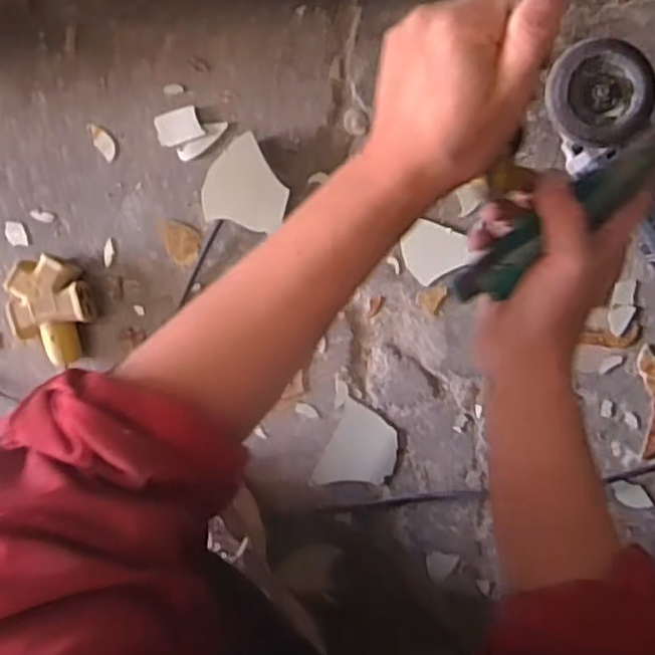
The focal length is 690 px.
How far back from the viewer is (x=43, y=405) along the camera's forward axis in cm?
33.4

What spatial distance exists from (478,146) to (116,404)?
212 mm

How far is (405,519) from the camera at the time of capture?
2.376 feet

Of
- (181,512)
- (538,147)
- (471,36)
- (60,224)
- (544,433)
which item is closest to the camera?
(471,36)

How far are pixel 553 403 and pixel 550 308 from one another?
54mm

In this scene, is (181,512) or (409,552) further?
(409,552)

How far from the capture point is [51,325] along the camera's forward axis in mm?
724

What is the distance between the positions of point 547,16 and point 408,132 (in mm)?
78

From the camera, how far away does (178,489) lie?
339 mm

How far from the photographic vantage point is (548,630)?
15.52 inches

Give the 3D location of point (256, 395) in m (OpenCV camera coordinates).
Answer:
(-0.037, 0.035, 0.358)

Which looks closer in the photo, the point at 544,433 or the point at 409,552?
the point at 544,433

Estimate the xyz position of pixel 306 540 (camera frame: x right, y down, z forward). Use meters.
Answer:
(-0.021, 0.223, 0.722)

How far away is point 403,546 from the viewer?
73.3 centimetres

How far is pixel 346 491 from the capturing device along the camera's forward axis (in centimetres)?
72.1

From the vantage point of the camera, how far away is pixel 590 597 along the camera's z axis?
38.9 centimetres

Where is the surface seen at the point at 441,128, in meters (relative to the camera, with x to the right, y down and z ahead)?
(0.054, -0.094, 0.327)

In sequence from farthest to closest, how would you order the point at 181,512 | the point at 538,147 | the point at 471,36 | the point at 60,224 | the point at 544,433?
the point at 60,224, the point at 538,147, the point at 544,433, the point at 181,512, the point at 471,36

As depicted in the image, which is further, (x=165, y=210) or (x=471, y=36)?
(x=165, y=210)

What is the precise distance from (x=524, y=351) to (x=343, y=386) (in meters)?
0.350

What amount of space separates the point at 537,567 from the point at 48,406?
0.283 meters

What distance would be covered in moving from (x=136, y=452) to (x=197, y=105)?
0.511 m

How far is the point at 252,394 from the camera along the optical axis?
13.97 inches
